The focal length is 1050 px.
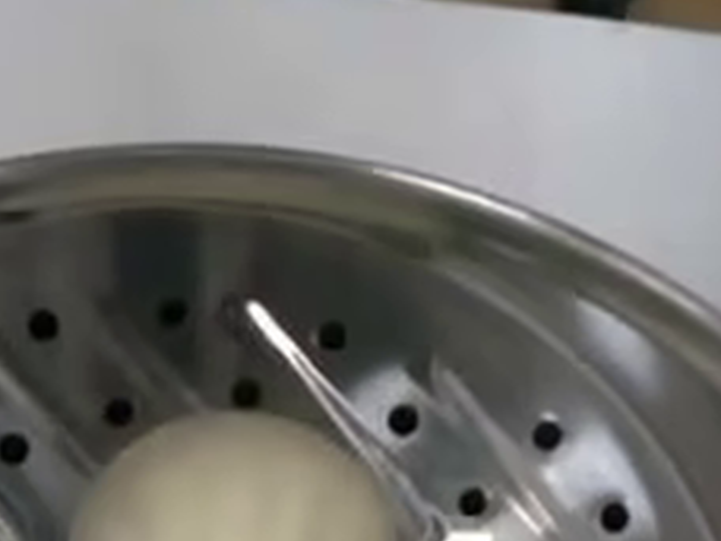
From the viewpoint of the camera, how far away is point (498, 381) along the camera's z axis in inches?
9.44

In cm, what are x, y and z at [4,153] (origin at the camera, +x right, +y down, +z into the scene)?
(-12.6, -4.2, 35.7)

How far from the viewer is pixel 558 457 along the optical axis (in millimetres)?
244

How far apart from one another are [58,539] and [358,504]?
0.07 m

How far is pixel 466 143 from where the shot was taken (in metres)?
0.39

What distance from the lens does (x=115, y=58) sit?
0.36 meters

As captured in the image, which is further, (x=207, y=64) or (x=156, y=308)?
(x=207, y=64)

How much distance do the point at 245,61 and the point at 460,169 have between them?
87mm

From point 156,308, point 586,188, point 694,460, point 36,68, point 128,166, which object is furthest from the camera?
point 586,188

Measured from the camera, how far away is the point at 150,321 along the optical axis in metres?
0.22

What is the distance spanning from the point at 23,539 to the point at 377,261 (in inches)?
3.87

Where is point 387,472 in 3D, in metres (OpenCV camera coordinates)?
(0.005, 0.045, 0.235)

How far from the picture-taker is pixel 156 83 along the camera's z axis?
1.209 ft

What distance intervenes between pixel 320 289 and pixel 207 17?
0.18 metres

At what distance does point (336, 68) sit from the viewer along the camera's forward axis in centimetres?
38.3

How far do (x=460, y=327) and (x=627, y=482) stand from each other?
5.3 cm

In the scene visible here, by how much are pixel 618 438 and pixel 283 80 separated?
0.626 feet

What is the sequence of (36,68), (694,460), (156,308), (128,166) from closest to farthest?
(128,166) < (156,308) < (694,460) < (36,68)

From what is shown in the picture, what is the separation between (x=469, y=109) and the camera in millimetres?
394

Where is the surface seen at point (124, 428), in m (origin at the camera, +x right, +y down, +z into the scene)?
(-0.052, 0.034, 0.221)

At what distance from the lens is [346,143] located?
1.262 ft

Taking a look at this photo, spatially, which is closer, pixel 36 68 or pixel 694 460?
pixel 694 460

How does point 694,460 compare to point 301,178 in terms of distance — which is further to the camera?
point 694,460
